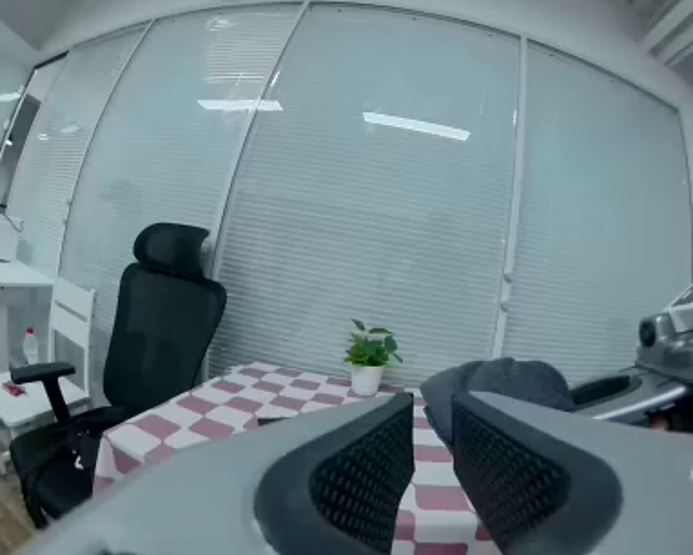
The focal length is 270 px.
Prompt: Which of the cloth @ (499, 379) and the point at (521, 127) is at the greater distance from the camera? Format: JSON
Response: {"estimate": "point at (521, 127)"}

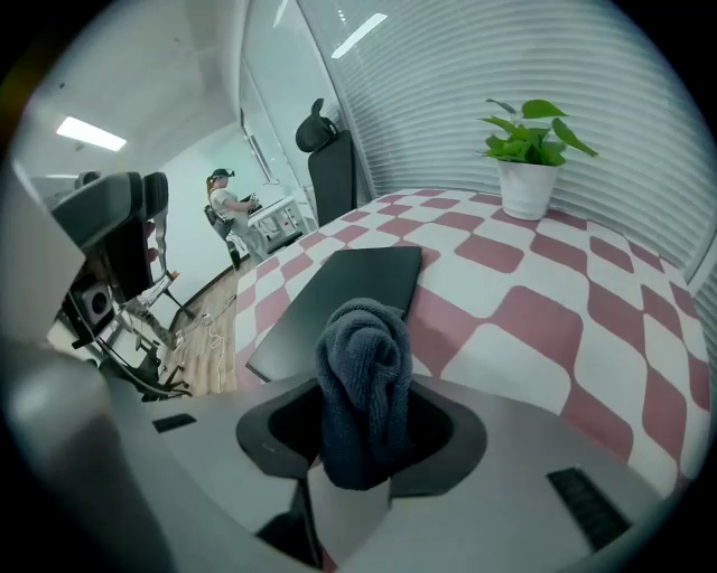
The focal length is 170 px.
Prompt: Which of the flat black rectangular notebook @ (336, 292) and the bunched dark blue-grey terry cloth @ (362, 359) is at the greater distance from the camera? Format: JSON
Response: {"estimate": "flat black rectangular notebook"}

